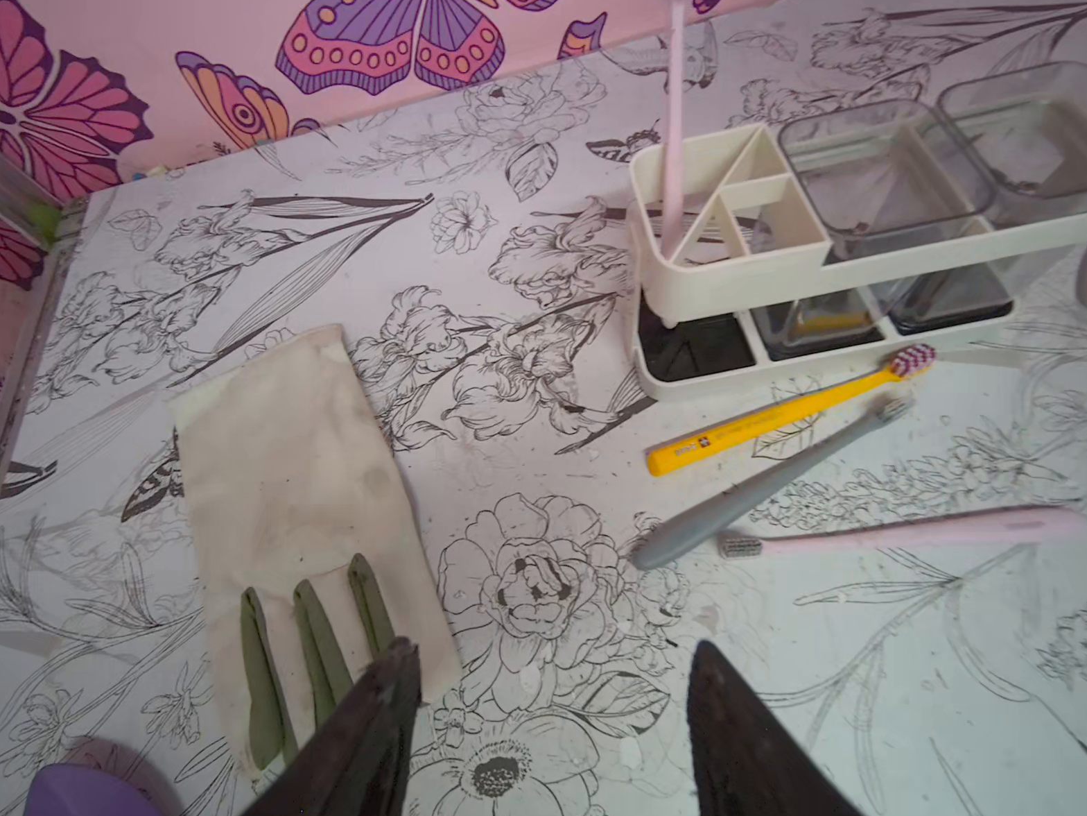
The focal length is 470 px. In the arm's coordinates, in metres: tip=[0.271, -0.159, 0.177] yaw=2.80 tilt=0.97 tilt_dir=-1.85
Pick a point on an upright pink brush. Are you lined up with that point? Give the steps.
Upright pink brush: pixel (674, 137)
Where the gripper would land if lowered straight down: (585, 667)
Gap right in the image ≈ 0.054 m
Gap up in the image ≈ 0.211 m
Image right, in the arm's axes = (cos(yaw), sin(yaw)) = (cos(2.80), sin(2.80)) = (-0.942, 0.335)
Image up, in the arm's axes = (-sin(yaw), cos(yaw)) = (-0.335, -0.942)
Move = gap right · image right + gap up · image up = 0.054 · (-0.942, 0.335) + 0.211 · (-0.335, -0.942) = (-0.122, -0.181) m
Goal = tip + move = (0.271, -0.159) + (-0.122, -0.181) = (0.149, -0.340) m
Length of the move = √((-0.122)² + (-0.181)²) = 0.218 m
Lined up (within 0.02 m)? 0.218 ≥ 0.02, so no
